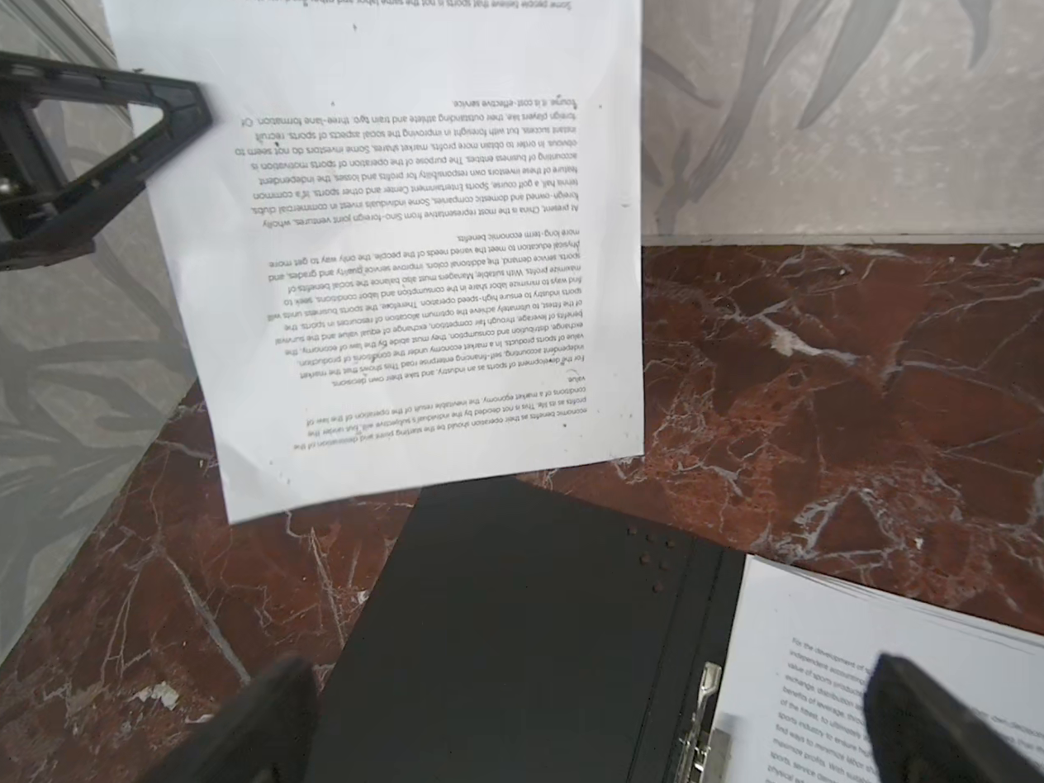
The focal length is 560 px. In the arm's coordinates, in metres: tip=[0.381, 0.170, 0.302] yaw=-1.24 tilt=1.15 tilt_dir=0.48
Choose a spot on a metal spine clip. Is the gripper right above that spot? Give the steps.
Metal spine clip: pixel (701, 745)
Where the gripper would land: (743, 776)
Offset right in the picture ≈ -0.021 m
Offset up in the picture ≈ 0.015 m
Picture right, in the arm's axes = (cos(yaw), sin(yaw)) = (cos(-1.24), sin(-1.24)) = (0.325, -0.946)
Picture up, in the arm's axes = (-sin(yaw), cos(yaw)) = (0.946, 0.325)
Move = offset right × picture right + offset up × picture up = -0.021 × (0.325, -0.946) + 0.015 × (0.946, 0.325) = (0.007, 0.025) m
Target = tip + move = (0.381, 0.170) + (0.007, 0.025) = (0.388, 0.195) m
Distance to move = √(0.007² + 0.025²) = 0.026 m
Lined up (within 0.02 m)? 0.026 ≥ 0.02, so no
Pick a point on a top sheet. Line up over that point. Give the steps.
Top sheet: pixel (393, 12)
Where the gripper would land: (743, 776)
Offset right in the picture ≈ -0.070 m
Offset up in the picture ≈ 0.231 m
Picture right, in the arm's axes = (cos(yaw), sin(yaw)) = (cos(-1.24), sin(-1.24)) = (0.325, -0.946)
Picture up, in the arm's axes = (-sin(yaw), cos(yaw)) = (0.946, 0.325)
Move = offset right × picture right + offset up × picture up = -0.070 × (0.325, -0.946) + 0.231 × (0.946, 0.325) = (0.196, 0.141) m
Target = tip + move = (0.381, 0.170) + (0.196, 0.141) = (0.577, 0.311) m
Distance to move = √(0.196² + 0.141²) = 0.241 m
Lined up before moving (within 0.02 m)? 0.241 ≥ 0.02, so no
